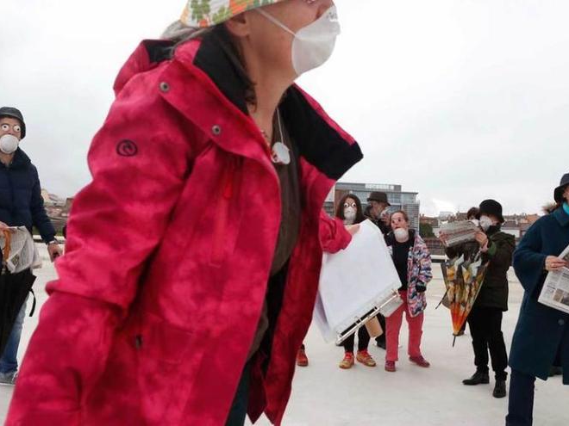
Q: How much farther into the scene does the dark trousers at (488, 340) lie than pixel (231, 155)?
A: about 3.14 meters
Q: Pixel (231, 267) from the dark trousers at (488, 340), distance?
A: about 3.68 meters
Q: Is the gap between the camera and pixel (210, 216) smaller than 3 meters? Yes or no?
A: yes
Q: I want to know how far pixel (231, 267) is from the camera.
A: about 1.61 meters
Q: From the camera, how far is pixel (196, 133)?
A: about 1.60 meters
